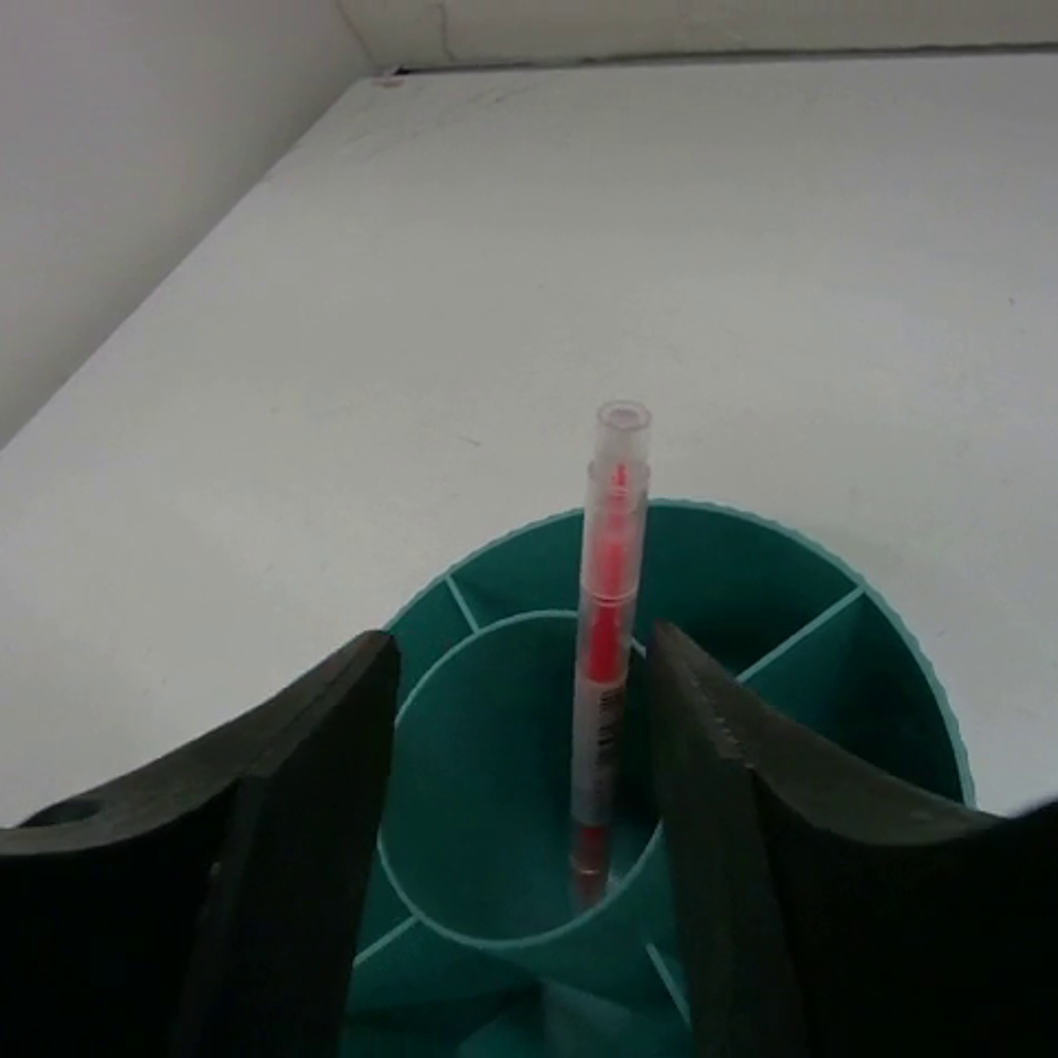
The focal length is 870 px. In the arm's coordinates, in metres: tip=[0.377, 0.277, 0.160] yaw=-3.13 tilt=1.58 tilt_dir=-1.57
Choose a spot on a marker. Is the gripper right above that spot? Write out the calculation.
Marker: pixel (605, 527)
Where the gripper would land: (731, 886)
Gap right in the image ≈ 0.023 m (as if seen from straight overhead; perspective puts the point's pixel left of the landing spot)
Gap up in the image ≈ 0.003 m
Image right, in the arm's axes = (cos(yaw), sin(yaw)) = (cos(-3.13), sin(-3.13)) = (-1.000, -0.012)
Image up, in the arm's axes = (-sin(yaw), cos(yaw)) = (0.012, -1.000)
Move = gap right × image right + gap up × image up = 0.023 × (-1.000, -0.012) + 0.003 × (0.012, -1.000) = (-0.023, -0.003) m
New position = tip + move = (0.377, 0.277) + (-0.023, -0.003) = (0.354, 0.274) m
Distance to move = √((-0.023)² + (-0.003)²) = 0.023 m
Lined up (within 0.02 m)? 0.023 ≥ 0.02, so no
